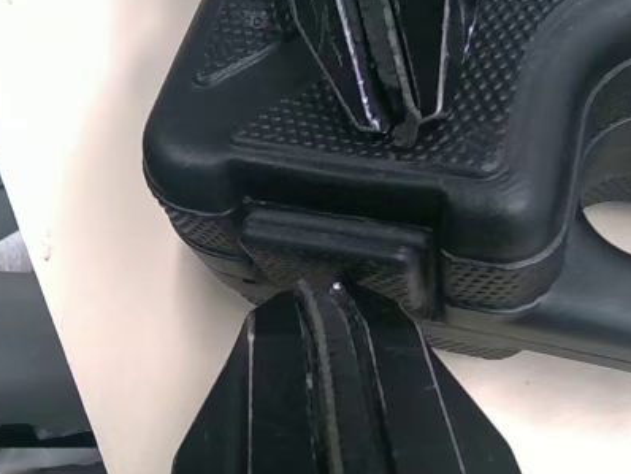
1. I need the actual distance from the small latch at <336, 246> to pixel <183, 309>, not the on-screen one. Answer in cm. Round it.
approximately 6 centimeters
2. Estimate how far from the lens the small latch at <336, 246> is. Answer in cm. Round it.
approximately 9 centimeters
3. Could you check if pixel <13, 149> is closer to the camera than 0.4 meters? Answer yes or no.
yes
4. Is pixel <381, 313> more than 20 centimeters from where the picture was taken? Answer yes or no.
no
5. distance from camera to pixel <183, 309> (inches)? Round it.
approximately 5 inches
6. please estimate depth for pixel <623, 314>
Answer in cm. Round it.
approximately 9 centimeters
